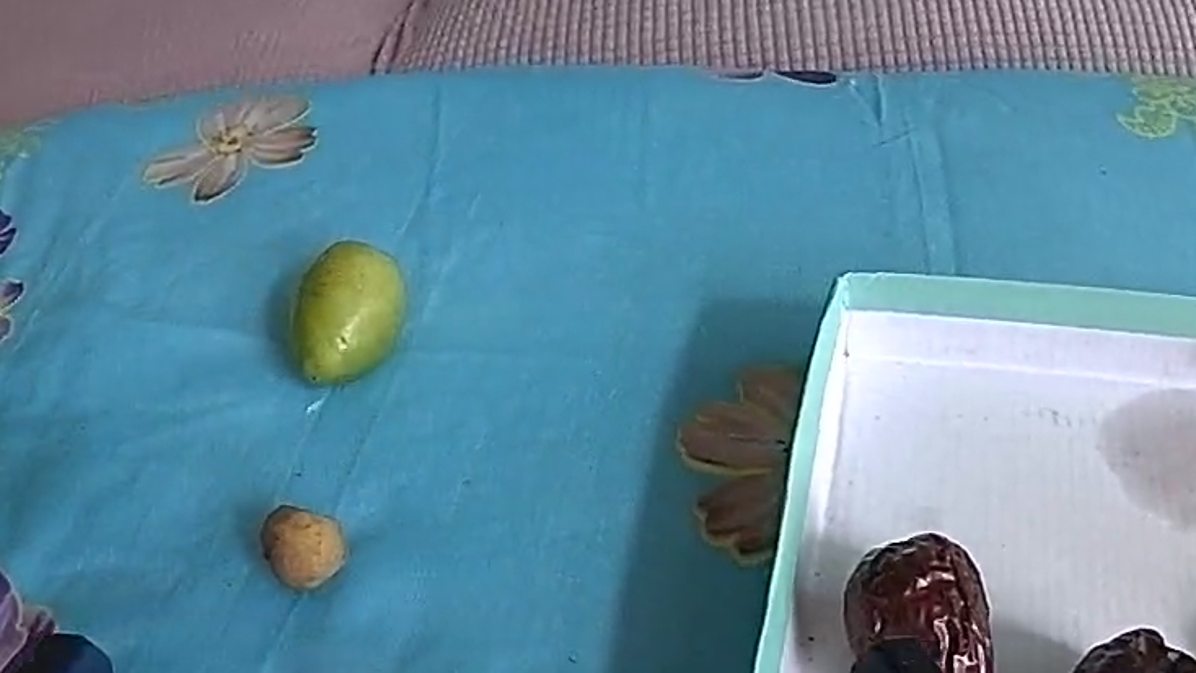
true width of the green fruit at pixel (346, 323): 0.036 meters
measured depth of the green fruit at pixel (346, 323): 0.312 meters
